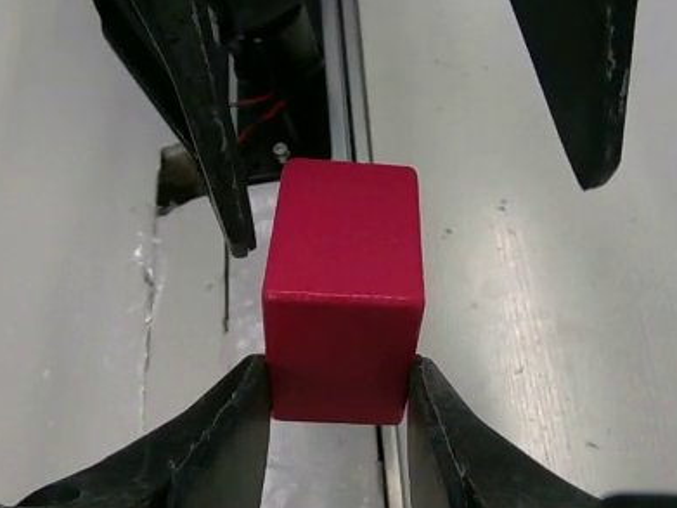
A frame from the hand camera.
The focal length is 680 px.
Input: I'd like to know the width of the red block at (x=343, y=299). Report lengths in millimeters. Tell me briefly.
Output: Around 30 millimetres across.
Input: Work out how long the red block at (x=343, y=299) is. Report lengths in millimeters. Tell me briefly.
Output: About 57 millimetres, I think.
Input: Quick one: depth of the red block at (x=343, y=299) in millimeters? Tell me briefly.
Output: About 126 millimetres.
